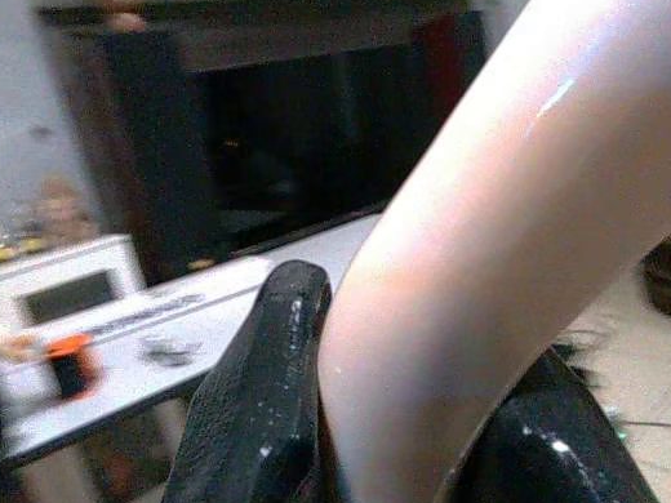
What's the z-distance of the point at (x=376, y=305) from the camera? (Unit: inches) 2.4
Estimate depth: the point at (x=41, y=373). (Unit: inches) 34.1
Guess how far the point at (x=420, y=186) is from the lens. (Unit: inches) 2.4
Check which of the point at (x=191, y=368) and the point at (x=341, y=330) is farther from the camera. point at (x=191, y=368)
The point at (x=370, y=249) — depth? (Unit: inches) 2.6
